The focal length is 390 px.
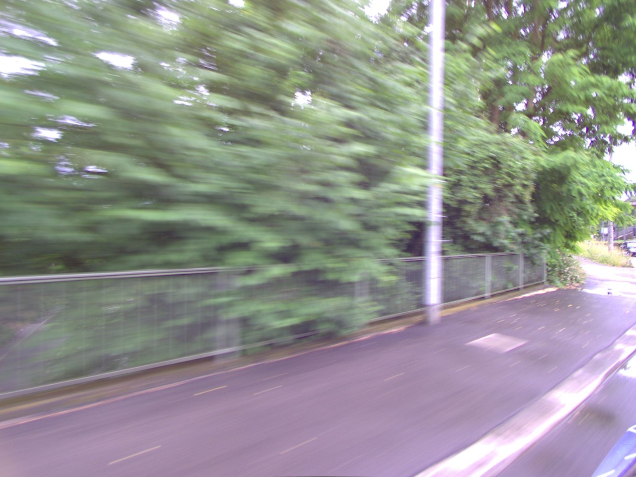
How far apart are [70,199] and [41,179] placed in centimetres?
30

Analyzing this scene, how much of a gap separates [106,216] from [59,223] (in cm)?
64

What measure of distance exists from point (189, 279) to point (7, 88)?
2.22 m

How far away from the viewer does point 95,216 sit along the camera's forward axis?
143 inches

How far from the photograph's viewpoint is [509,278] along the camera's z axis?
10216 millimetres

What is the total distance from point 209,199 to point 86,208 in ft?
3.97

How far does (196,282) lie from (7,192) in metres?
1.76

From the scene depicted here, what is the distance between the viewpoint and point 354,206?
5249 mm

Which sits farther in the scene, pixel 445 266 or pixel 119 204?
pixel 445 266

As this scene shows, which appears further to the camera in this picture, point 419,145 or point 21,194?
point 419,145

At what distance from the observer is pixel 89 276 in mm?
3436

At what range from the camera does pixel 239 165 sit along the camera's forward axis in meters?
4.82

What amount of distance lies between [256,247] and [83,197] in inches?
70.4

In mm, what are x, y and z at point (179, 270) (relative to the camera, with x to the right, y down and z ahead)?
(-1384, 312, 3978)

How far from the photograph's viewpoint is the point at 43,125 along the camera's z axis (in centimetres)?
340

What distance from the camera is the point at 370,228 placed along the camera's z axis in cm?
567

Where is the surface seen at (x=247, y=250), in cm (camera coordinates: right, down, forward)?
(-75, 12, 423)

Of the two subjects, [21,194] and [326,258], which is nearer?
[21,194]

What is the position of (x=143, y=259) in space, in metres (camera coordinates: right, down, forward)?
(-1.69, 0.19, 3.85)

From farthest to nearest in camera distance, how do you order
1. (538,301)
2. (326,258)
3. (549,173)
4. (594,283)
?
(594,283) → (549,173) → (538,301) → (326,258)

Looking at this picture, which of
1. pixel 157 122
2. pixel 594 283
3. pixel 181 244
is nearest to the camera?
pixel 181 244

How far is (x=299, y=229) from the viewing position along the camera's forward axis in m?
4.96

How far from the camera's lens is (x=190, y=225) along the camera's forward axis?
392 cm
